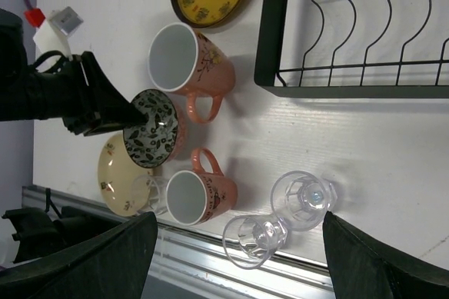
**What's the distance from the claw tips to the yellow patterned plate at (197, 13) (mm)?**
419 millimetres.

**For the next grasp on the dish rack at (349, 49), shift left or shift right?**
Right.

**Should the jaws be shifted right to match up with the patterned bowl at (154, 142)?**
No.

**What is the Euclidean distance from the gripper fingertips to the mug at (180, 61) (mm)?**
318 millimetres.

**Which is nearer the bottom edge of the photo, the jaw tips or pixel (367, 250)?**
Pixel (367, 250).

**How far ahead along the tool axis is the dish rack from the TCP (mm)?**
256 millimetres.

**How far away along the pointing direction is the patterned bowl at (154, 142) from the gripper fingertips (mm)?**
249 millimetres.

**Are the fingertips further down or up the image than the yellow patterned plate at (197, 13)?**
Down.

